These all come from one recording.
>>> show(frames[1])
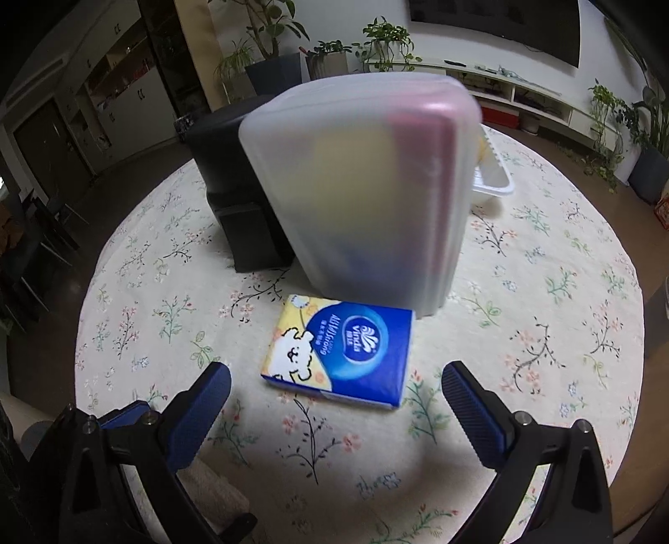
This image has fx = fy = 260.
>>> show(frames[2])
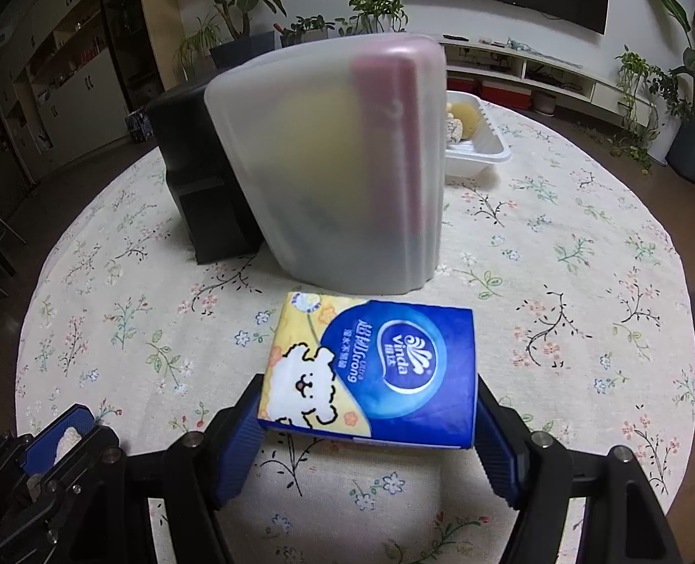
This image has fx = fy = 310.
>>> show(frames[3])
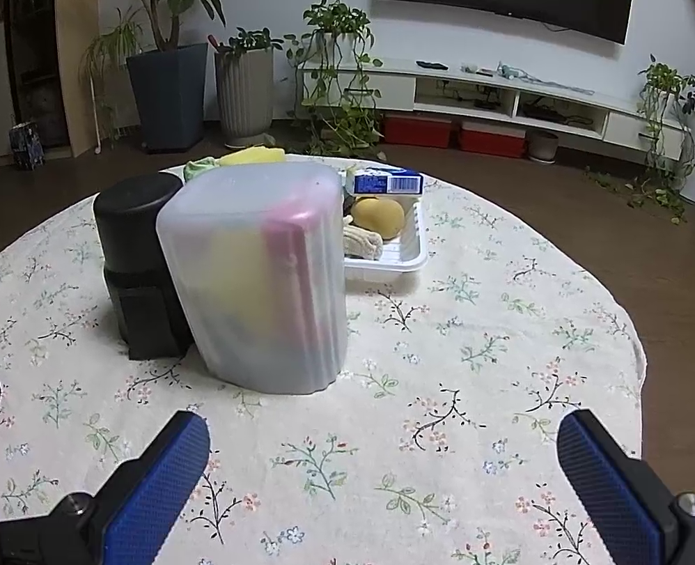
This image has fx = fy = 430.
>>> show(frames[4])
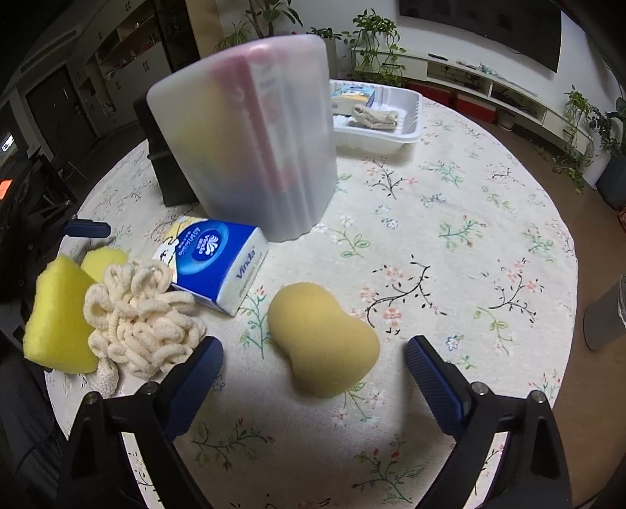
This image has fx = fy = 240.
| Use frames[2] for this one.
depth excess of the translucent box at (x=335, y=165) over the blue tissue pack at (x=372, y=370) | 0.8 inches |
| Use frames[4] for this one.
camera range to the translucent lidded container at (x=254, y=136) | 4.0 inches |
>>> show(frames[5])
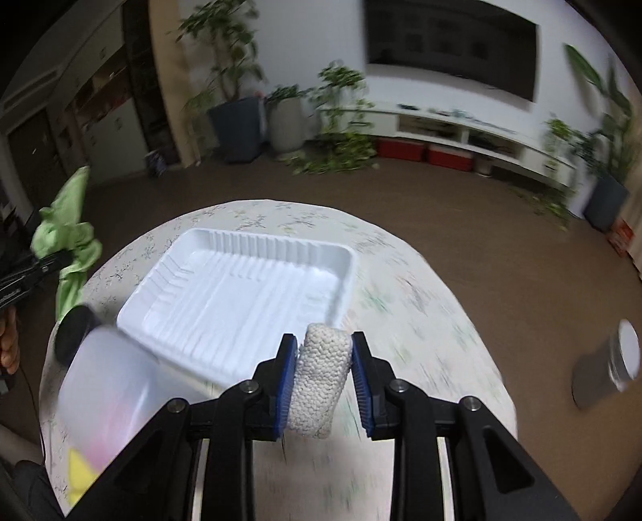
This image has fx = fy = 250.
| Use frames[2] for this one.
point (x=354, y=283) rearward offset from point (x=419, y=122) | 2.5 inches |
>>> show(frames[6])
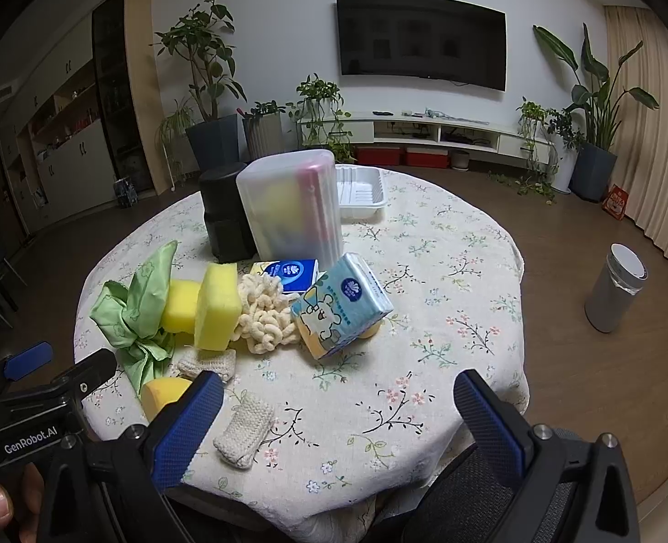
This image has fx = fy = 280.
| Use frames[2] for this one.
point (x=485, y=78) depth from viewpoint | 56.7 inches |
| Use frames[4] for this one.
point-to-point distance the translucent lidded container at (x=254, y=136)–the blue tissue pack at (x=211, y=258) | 2.8 inches |
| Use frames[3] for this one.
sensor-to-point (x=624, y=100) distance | 72.4 inches |
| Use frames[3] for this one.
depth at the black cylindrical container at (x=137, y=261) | 10.4 inches |
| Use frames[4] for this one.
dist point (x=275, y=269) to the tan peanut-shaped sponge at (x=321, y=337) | 2.7 inches |
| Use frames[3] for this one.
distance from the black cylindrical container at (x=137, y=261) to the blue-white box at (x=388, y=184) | 10.1 inches |
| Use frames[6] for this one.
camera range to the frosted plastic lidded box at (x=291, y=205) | 11.1 inches |
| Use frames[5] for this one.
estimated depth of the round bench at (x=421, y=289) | 11.1 inches |
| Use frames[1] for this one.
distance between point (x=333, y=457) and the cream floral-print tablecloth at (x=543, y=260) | 8.5 inches |
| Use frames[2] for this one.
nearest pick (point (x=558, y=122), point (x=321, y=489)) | point (x=321, y=489) |
